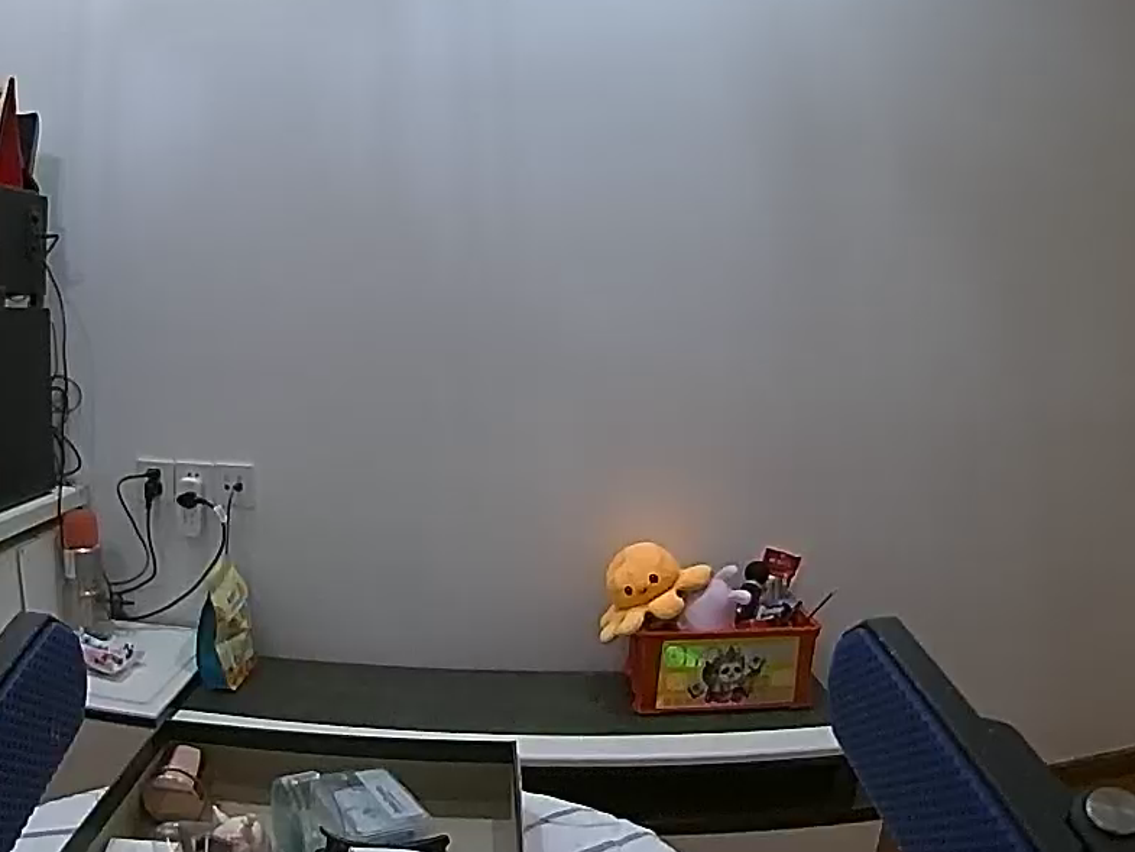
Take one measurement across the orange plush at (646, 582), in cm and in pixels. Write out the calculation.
True span ≈ 17.5 cm
Edge pixels: (609, 595), (704, 564)
Span in pixels = √((704 − 609)² + (595 − 564)²) = 100 px
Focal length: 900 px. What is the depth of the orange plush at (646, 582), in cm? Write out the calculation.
Distance from the camera = focal length × true span / span in pixels = 900 × 17.5 / 100 = 157.5 cm
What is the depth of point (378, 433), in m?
1.652
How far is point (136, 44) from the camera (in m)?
1.658
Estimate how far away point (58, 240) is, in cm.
167.9
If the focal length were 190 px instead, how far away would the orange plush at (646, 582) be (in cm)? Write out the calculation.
Distance from the camera = focal length × true span / span in pixels = 190 × 17.5 / 100 = 33.2 cm
